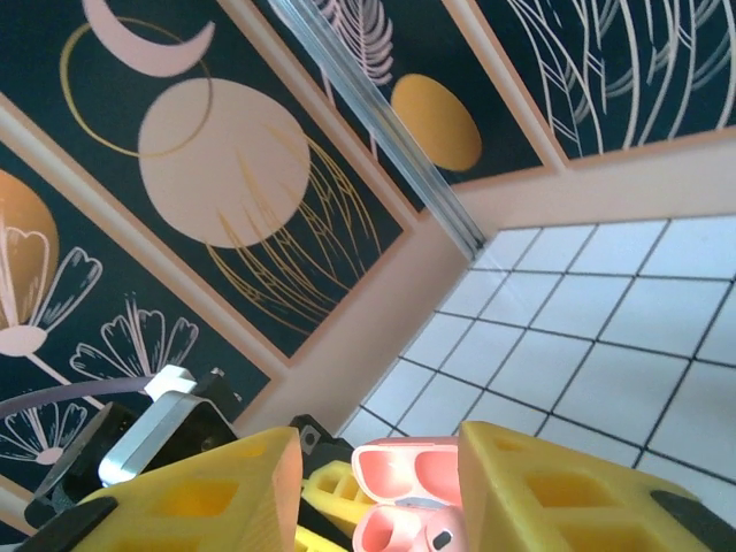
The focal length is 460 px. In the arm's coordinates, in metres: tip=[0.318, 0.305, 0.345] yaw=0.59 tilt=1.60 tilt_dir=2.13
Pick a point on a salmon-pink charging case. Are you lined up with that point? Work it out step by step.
Salmon-pink charging case: at (397, 470)
Going straight down, the gripper lands: below the picture
Error right in the picture ≈ -0.028 m
Error up in the picture ≈ 0.046 m
Picture right, in the arm's axes = (cos(yaw), sin(yaw)) = (cos(0.59), sin(0.59)) = (0.831, 0.556)
Picture up, in the arm's axes = (-sin(yaw), cos(yaw)) = (-0.556, 0.831)
Move = error right * picture right + error up * picture up = -0.028 * (0.831, 0.556) + 0.046 * (-0.556, 0.831) = (-0.049, 0.023) m
Goal = tip + move = (0.318, 0.305) + (-0.049, 0.023) = (0.269, 0.328) m
Length of the move = sqrt((-0.049)^2 + 0.023^2) = 0.054 m
Lined up (within 0.02 m)? 0.054 >= 0.02, so no
